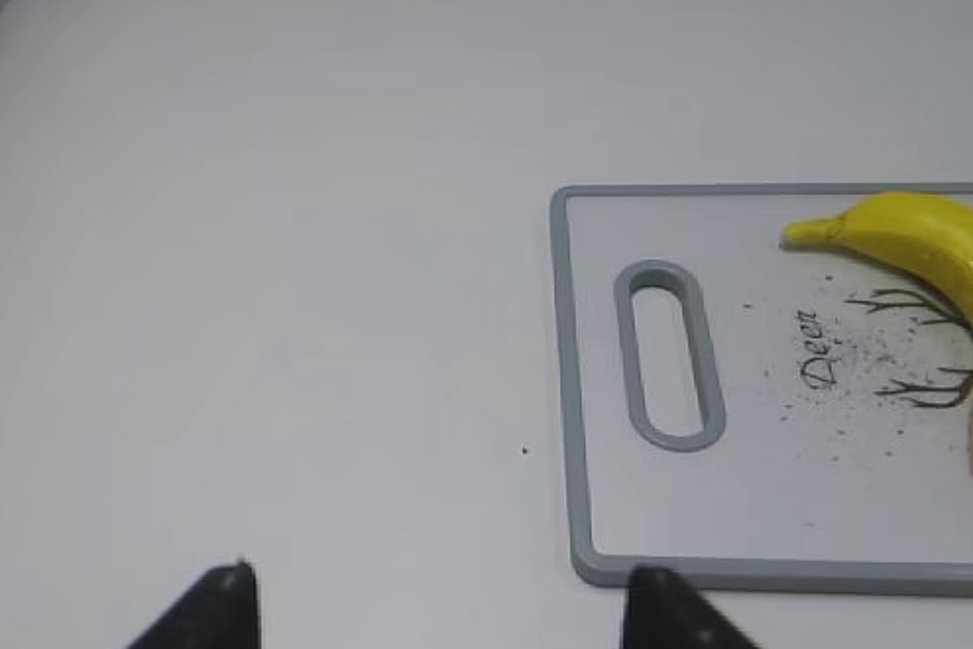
<question>What is the distance between the camera and the cutting board at (763, 441), in inches? Leave out the unit.</question>
<answer>16</answer>
<question>How far away from the viewer does the banana at (924, 235) sit, in inches? Leave out the unit.</question>
<answer>17</answer>
<question>how far is it the cutting board at (763, 441) to the banana at (924, 235)
In inches, please. Leave out the unit.</question>
<answer>5</answer>
